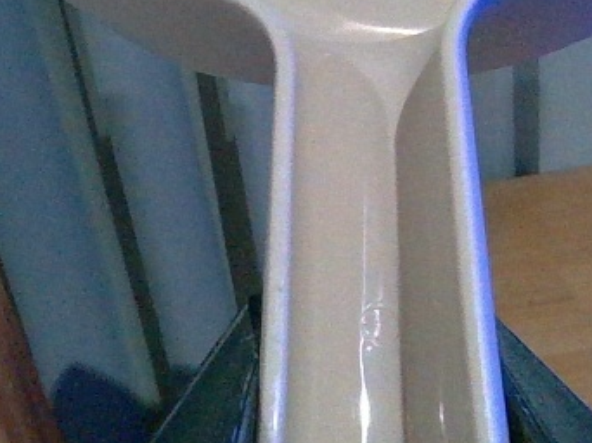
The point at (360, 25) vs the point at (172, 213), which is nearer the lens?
the point at (360, 25)
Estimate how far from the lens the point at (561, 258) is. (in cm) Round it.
67 cm
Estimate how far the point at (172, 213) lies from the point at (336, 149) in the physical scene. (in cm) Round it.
72 cm
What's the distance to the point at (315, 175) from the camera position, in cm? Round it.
10 cm
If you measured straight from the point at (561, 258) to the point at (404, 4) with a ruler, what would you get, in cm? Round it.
55 cm
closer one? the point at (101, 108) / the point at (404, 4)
the point at (404, 4)
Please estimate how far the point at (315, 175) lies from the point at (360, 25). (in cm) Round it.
8 cm
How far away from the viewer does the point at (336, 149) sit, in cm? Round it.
10 cm
